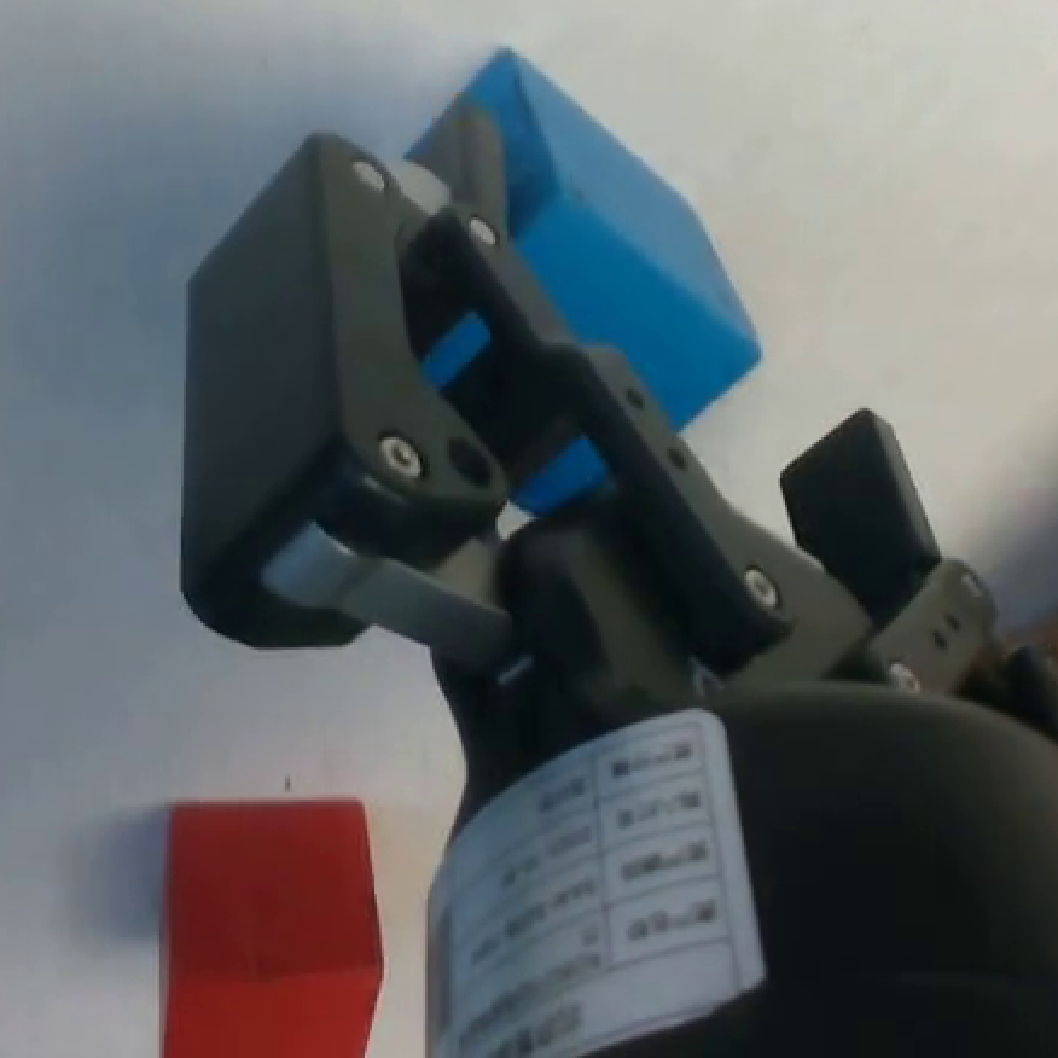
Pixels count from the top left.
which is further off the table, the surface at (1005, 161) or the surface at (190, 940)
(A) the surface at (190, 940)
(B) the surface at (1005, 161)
(A)
